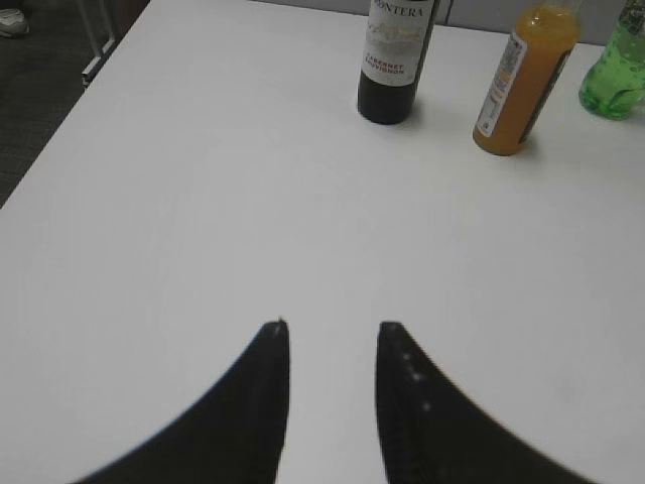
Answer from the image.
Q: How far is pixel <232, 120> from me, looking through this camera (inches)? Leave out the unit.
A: 21.1
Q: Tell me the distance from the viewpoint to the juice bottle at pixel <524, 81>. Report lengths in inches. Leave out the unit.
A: 17.8
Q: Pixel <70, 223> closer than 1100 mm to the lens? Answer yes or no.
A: yes
